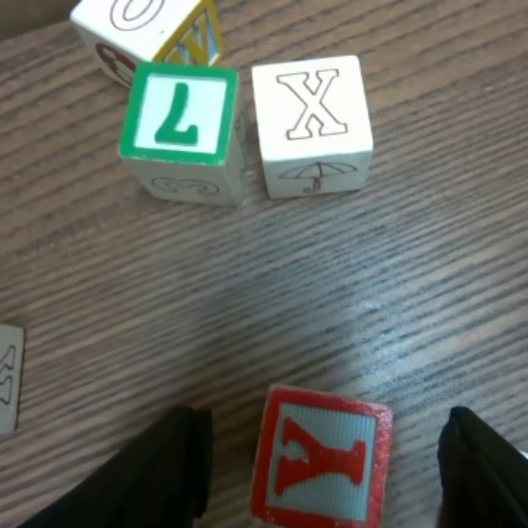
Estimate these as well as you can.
Forward gap along the gripper's axis between gripper tips and the green-faced cube located at (184, 137)? Answer: 58 mm
Vertical offset of the green-faced cube located at (184, 137) w.r.t. gripper axis, tool frame. Answer: Up 47 mm
Could you tell me the side and height adjustment to line the gripper up with the red-lettered cube located at (324, 448)? Answer: Right 5 mm, down 12 mm
Give the horizontal offset in the image from the fingertips to the green-faced cube located at (184, 137). Answer: Left 32 mm
